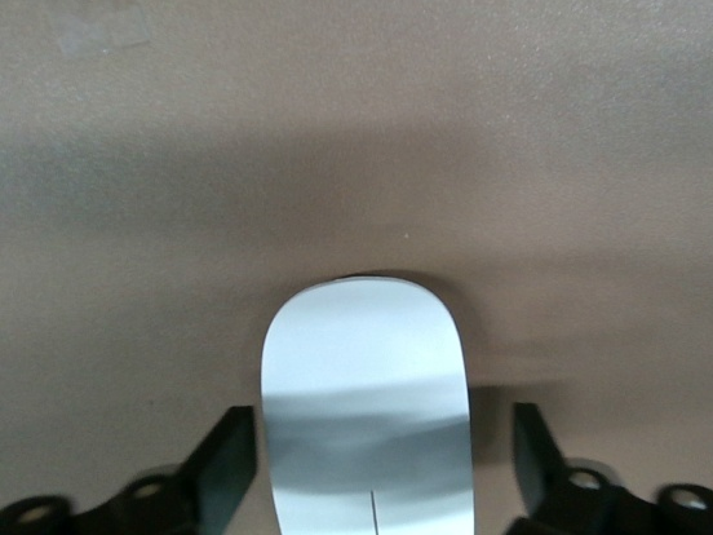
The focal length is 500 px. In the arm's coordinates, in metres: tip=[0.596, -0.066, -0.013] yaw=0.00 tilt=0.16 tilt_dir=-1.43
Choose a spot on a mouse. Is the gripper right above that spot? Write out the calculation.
Mouse: pixel (364, 367)
Where the gripper would land: (385, 419)
Error right in the image ≈ -0.005 m
Error up in the image ≈ 0.029 m
Image right, in the arm's axes = (cos(yaw), sin(yaw)) = (cos(0.00), sin(0.00)) = (1.000, 0.000)
Image up, in the arm's axes = (-sin(yaw), cos(yaw)) = (0.000, 1.000)
Move = error right * image right + error up * image up = -0.005 * (1.000, 0.000) + 0.029 * (0.000, 1.000) = (-0.005, 0.029) m
Target = tip + move = (0.596, -0.066) + (-0.005, 0.029) = (0.591, -0.037) m
Distance to move = sqrt((-0.005)^2 + 0.029^2) = 0.029 m
Lined up (within 0.02 m)? 0.029 >= 0.02, so no
